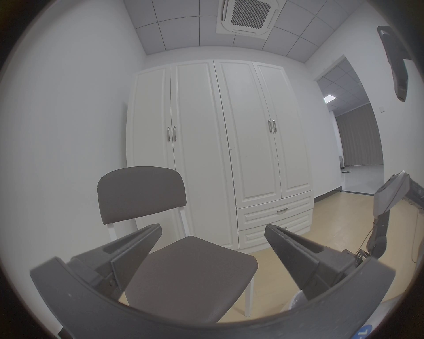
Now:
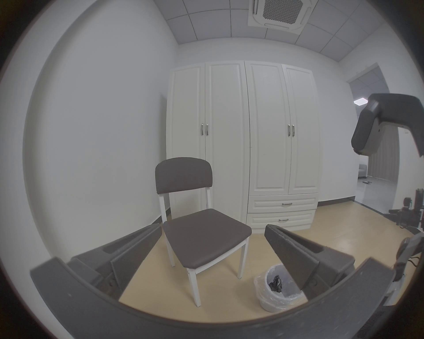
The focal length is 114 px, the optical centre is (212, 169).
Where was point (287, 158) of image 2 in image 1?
[273, 157]
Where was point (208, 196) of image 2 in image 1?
[184, 219]
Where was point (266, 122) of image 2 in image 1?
[244, 119]
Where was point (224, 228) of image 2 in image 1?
[213, 267]
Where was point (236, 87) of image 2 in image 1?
[205, 85]
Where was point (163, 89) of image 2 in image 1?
[127, 98]
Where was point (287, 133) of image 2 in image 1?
[268, 129]
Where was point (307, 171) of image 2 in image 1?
[297, 169]
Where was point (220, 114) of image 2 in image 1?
[189, 115]
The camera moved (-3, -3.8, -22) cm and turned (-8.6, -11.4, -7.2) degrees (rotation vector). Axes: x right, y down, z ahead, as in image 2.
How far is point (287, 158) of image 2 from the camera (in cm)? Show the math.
Match in image 1: (273, 157)
Lens distortion: too large to triangulate
Estimated depth ≈ 93.0 cm
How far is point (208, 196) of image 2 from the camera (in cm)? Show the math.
Match in image 1: (184, 219)
Lens distortion: small
With the camera's turn undone = (184, 219) rotated by (8.6, 11.4, 7.2) degrees = (203, 196)
Disparity in x = 203 − 208 = -5 px, too small to triangulate
Estimated depth ≈ 82.5 cm
